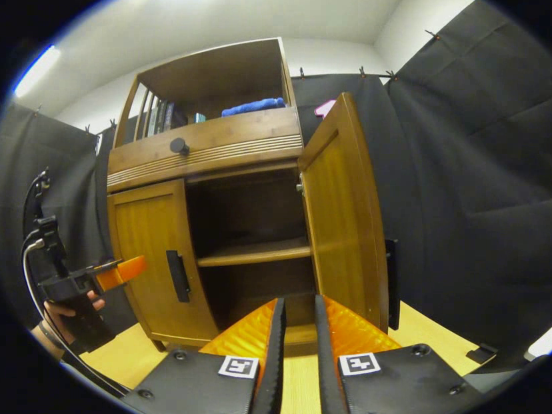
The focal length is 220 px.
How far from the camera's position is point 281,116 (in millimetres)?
488

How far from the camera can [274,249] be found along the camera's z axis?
550 millimetres

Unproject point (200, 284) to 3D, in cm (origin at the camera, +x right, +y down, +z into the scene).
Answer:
(-18.1, 20.4, 44.9)

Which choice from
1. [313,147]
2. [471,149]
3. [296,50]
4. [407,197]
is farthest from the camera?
[296,50]

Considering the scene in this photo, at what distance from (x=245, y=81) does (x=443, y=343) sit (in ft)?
3.86

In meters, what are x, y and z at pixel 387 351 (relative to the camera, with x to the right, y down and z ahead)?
(0.043, 0.067, 0.059)

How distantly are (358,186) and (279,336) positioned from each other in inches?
6.59

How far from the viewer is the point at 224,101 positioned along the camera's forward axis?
30.85 inches

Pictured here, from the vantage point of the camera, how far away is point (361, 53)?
1.31m

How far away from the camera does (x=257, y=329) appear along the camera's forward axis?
10.1cm

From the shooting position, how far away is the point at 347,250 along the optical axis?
0.26 meters

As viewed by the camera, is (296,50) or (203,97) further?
(296,50)

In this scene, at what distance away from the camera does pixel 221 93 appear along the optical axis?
729mm

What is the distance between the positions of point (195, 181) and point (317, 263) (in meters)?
0.36

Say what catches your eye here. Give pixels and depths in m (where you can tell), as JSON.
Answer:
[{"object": "blue cloth", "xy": [255, 105], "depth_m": 0.524}, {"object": "light wooden floor", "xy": [114, 355]}]

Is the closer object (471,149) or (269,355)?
(269,355)

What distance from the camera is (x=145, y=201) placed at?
470 mm

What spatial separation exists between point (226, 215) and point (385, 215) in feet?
2.52
